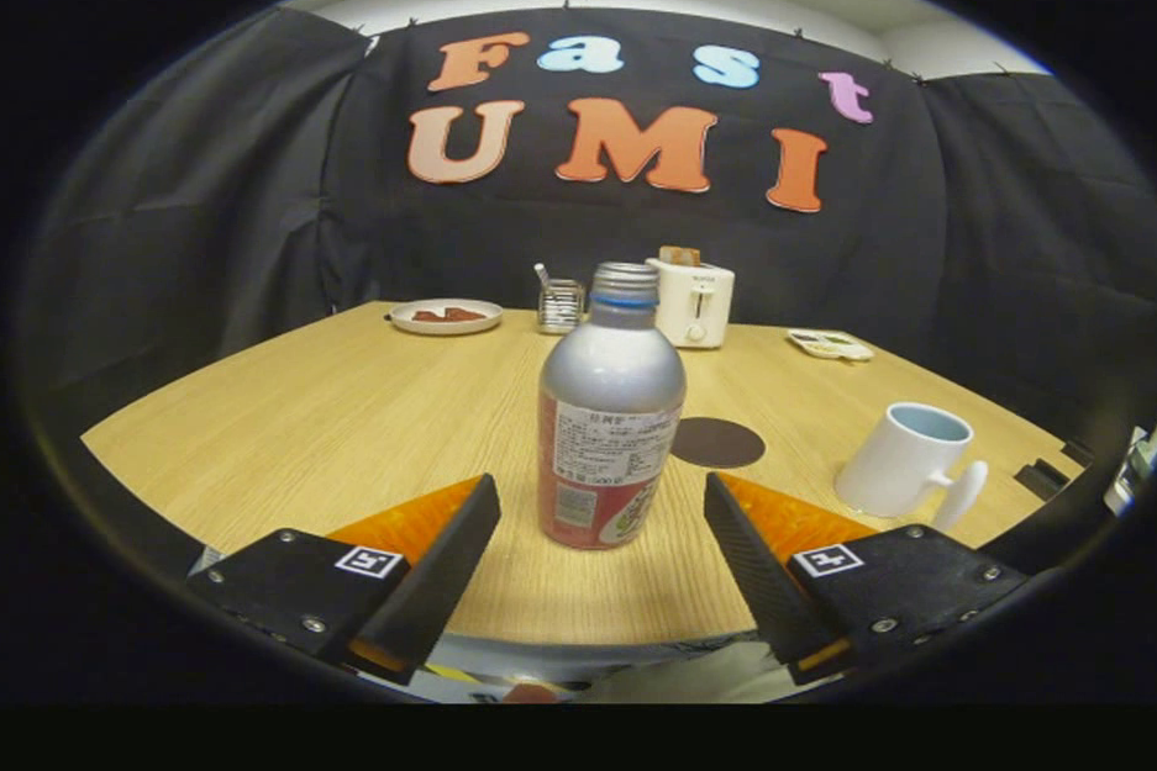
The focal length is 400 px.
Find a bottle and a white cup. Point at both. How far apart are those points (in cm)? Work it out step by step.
Bottle: pixel (609, 413), depth ≈ 15.0 cm
White cup: pixel (906, 460), depth ≈ 18.1 cm
Gap in the image plane ≈ 19.2 cm
Depth gap = 18.1 - 15.0 = 3.1 cm
Straight-line distance = √(gap in the image plane² + depth gap²) = √(19.2² + 3.1²) = 19.4 cm
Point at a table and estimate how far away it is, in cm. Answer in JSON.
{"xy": [310, 424], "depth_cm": 28.6}
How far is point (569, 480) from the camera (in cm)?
16.9
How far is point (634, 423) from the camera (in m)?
0.152
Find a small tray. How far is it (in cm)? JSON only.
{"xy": [830, 343], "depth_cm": 64.8}
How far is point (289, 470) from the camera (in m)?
0.216
